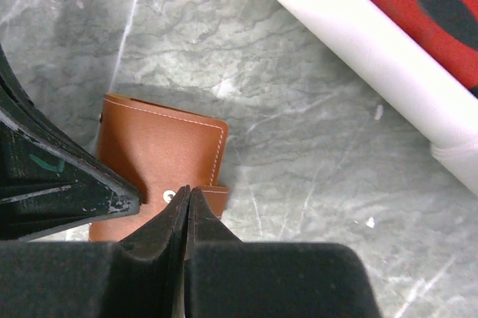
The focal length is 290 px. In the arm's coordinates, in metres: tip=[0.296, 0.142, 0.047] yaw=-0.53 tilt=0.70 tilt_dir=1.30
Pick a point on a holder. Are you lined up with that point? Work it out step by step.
Holder: at (161, 149)
Where the gripper would land, going straight down: (199, 182)
Offset right in the image: about -0.022 m
Offset up in the image: about 0.020 m
Image right, in the arm's axes = (cos(yaw), sin(yaw)) = (cos(-0.53), sin(-0.53)) = (0.863, -0.506)
Image up, in the arm's axes = (-sin(yaw), cos(yaw)) = (0.506, 0.863)
Move = offset right * image right + offset up * image up = -0.022 * (0.863, -0.506) + 0.020 * (0.506, 0.863) = (-0.009, 0.028) m
New position = tip + move = (0.296, 0.142) + (-0.009, 0.028) = (0.287, 0.170) m
Distance to move = sqrt((-0.009)^2 + 0.028^2) = 0.029 m
Lined up (within 0.02 m)? 0.029 >= 0.02, so no
